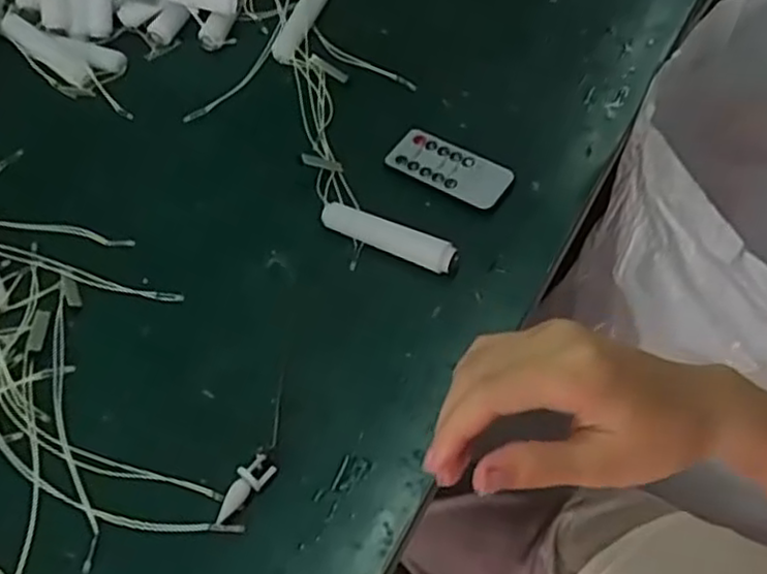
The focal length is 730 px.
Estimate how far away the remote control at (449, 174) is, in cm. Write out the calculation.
Edge pixels: (396, 144), (504, 193)
Physical size across the line of sight ≈ 8.0 cm
Apparent size = √((504 − 396)² + (193 − 144)²) = 119 px
Depth = focal length × physical size / apparent size = 730 × 8.0 / 119 = 49.1 cm
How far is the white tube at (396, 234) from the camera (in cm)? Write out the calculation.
Edge pixels: (322, 208), (453, 262)
Physical size across the line of sight ≈ 8.8 cm
Apparent size = √((453 − 322)² + (262 − 208)²) = 142 px
Depth = focal length × physical size / apparent size = 730 × 8.8 / 142 = 45.2 cm
